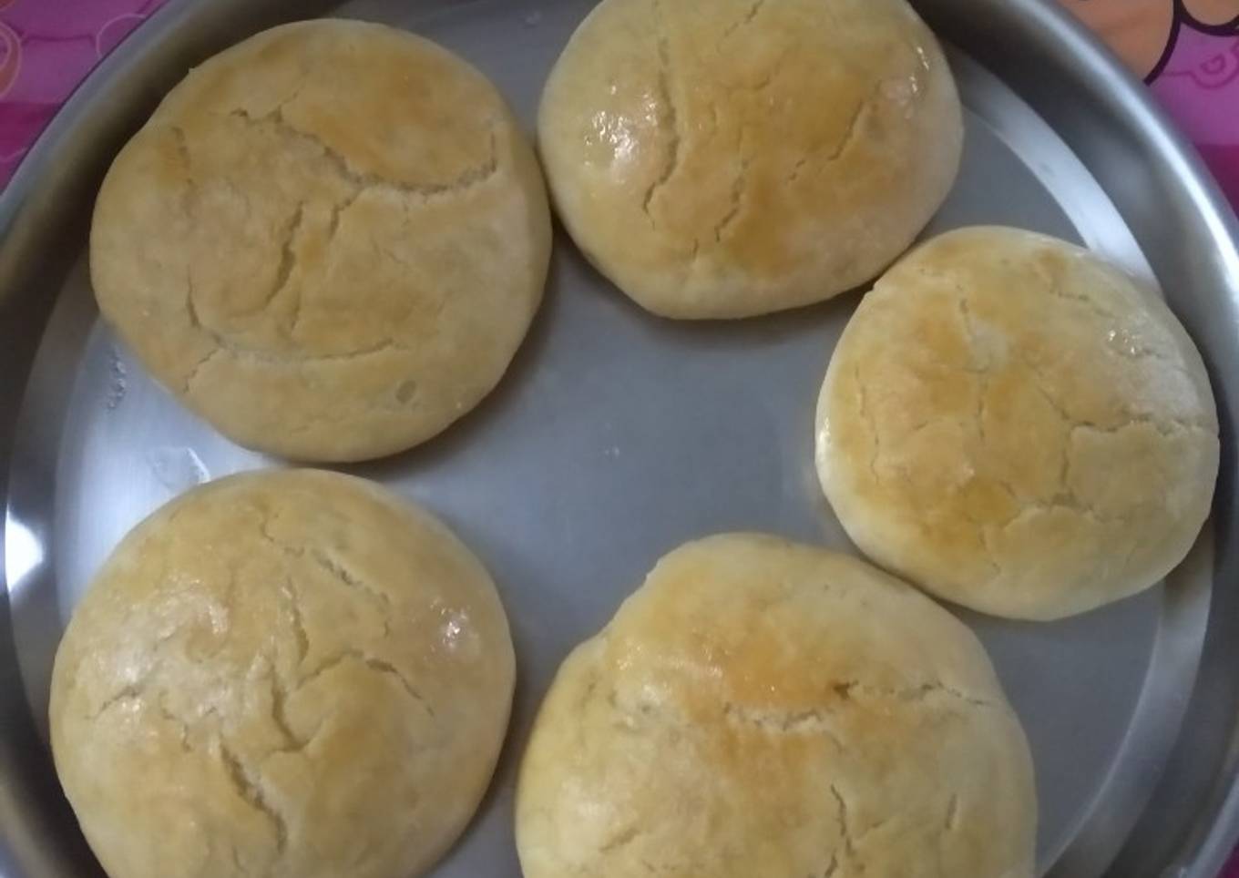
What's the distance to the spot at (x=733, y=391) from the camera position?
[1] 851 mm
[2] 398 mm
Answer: 2
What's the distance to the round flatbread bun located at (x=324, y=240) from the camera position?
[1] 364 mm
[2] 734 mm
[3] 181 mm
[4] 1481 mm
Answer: 1
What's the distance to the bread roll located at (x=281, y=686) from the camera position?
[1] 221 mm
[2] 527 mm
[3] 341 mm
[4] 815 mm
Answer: 3
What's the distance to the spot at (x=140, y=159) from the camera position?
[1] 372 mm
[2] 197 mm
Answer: 1
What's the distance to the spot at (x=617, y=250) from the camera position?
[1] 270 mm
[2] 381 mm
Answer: 2
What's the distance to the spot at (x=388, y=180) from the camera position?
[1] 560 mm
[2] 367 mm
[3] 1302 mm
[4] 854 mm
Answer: 2
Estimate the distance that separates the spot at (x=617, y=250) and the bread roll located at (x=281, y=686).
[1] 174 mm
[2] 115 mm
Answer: 2
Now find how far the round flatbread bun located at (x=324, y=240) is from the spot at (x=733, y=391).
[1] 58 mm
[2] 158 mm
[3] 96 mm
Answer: 3
